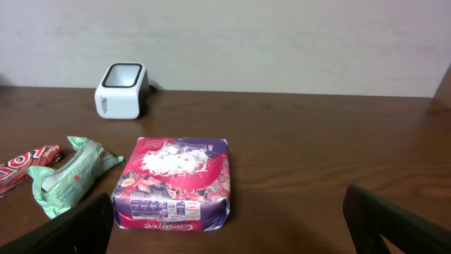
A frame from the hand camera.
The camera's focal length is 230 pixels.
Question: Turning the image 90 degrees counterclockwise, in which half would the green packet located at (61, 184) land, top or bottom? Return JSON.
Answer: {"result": "bottom"}

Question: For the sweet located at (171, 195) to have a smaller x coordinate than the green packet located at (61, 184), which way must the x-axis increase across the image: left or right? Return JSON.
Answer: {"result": "left"}

